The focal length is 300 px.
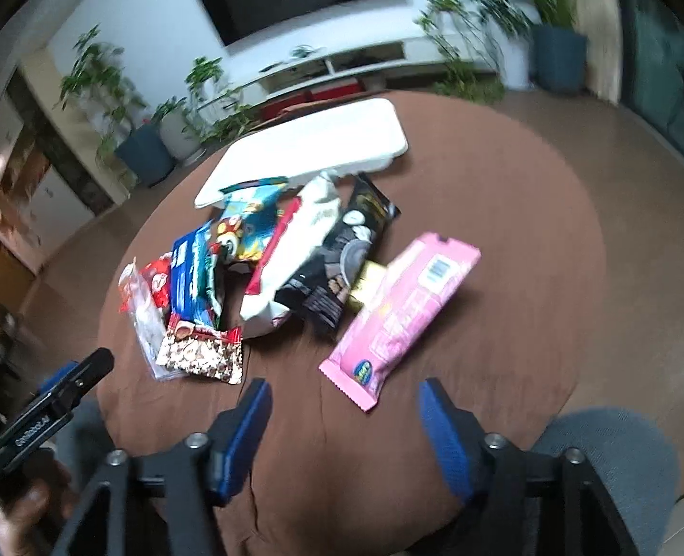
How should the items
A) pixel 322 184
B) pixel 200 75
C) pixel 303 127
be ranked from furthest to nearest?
pixel 200 75
pixel 303 127
pixel 322 184

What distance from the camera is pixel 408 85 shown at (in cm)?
187.8

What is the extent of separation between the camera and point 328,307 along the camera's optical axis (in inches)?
8.15

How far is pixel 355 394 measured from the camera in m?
0.180

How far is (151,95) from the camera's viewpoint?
171.1 cm

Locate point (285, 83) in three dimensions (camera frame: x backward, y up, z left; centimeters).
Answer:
(-187.2, 150.6, 42.9)

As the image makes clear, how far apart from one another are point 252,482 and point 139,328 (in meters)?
0.177

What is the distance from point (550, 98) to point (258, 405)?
8.353ft

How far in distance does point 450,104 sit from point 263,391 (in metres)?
0.501

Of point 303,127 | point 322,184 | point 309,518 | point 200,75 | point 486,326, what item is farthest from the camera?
point 200,75

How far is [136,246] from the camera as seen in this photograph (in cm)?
42.7

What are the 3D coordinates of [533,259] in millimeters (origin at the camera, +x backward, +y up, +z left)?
(-201, 18, -154)

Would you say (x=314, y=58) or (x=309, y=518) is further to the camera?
(x=314, y=58)

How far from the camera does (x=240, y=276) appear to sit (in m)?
0.285

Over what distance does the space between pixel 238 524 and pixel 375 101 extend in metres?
0.520

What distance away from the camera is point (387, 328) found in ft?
0.590

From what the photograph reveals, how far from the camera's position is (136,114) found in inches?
69.65

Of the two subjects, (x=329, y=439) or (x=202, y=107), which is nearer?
(x=329, y=439)

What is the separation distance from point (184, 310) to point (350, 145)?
1.019 ft

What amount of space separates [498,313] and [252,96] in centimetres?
223.4

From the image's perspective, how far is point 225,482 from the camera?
0.192ft

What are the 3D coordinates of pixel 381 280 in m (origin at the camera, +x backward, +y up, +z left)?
(-0.201, -0.002, -0.027)

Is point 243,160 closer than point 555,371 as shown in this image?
No
